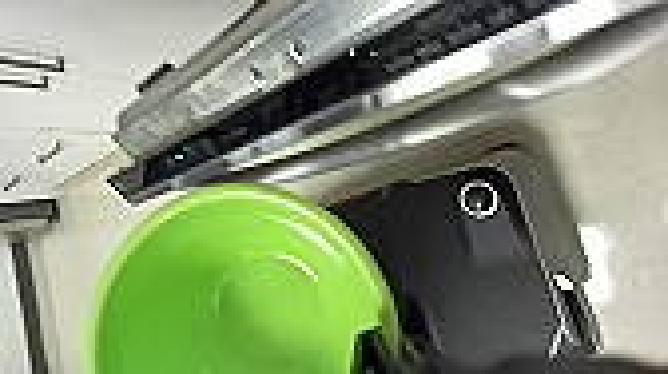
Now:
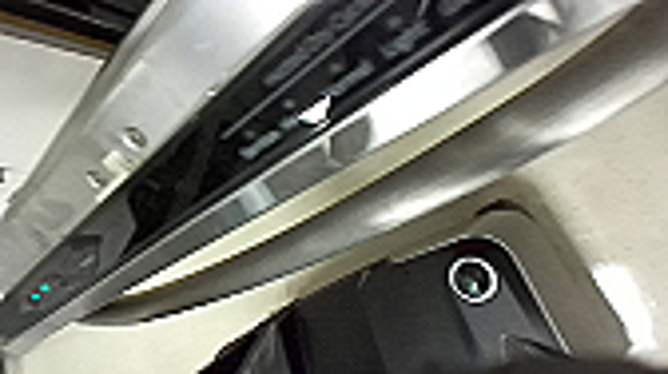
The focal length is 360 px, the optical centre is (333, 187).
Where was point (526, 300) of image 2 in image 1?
[517, 219]
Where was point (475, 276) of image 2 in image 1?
[481, 197]
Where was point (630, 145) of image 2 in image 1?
[632, 107]
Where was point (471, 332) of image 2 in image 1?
[469, 240]
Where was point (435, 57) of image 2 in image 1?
[513, 22]
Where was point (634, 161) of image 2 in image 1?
[631, 122]
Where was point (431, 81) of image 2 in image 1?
[506, 37]
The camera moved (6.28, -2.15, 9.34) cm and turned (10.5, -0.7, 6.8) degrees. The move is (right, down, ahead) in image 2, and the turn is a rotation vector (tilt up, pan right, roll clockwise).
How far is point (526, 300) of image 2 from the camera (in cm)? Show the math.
Match in image 1: (517, 219)
Lens distortion: small
Without the rotation = (517, 219) rotated by (-10.5, 0.7, -6.8) degrees = (534, 264)
Shift in y = 264 - 300 = -36 px
Pixels from centre = 264 - 187 = 77 px
Depth = (focal length * move down - pixels from centre * move ahead) / shift = (360 * (-2.15) - 77 * 9.34) / (-36) = (-774 - 719.18) / (-36) = -1493.18 / (-36) = 41.5 cm
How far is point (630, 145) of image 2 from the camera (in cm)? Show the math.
Match in image 1: (632, 107)
Lens distortion: small
Without the rotation = (632, 107) rotated by (-10.5, 0.7, -6.8) degrees = (622, 140)
Shift in x = 622 - 630 = -8 px, too small to triangulate
Depth ~ 57.3 cm
